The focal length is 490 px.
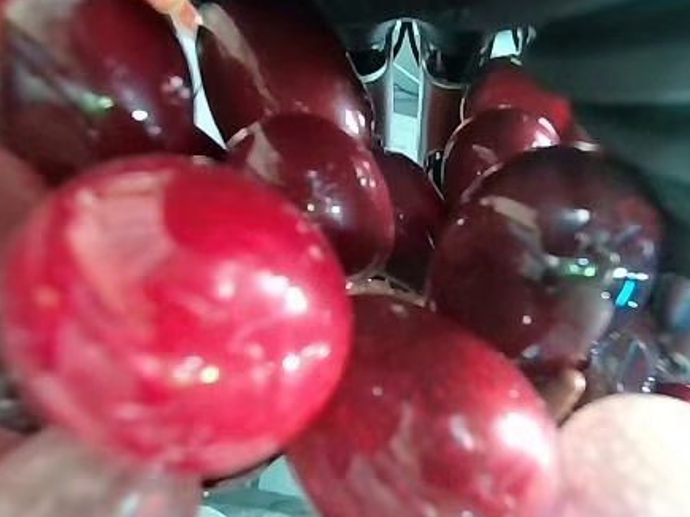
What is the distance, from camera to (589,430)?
6.6 centimetres

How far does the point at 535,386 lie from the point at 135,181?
6.1cm

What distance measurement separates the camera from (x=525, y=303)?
0.068 m

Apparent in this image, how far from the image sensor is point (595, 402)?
6.9 centimetres

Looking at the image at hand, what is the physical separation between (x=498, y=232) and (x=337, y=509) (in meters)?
0.042

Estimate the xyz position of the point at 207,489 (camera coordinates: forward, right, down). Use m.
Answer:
(0.067, -0.018, 0.030)

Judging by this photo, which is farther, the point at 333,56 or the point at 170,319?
the point at 333,56

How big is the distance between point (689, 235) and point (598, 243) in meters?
0.014

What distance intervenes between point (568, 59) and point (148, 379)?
0.060 meters

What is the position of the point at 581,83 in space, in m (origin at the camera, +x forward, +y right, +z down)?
(0.060, 0.029, -0.022)

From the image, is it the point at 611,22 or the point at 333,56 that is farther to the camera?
the point at 333,56

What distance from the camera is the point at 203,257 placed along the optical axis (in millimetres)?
53

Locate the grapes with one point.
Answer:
[176,298]

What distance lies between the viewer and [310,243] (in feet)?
0.204

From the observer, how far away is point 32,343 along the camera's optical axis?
0.060 metres

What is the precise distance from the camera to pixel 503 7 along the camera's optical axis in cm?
6.2

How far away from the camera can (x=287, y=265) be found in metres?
0.060
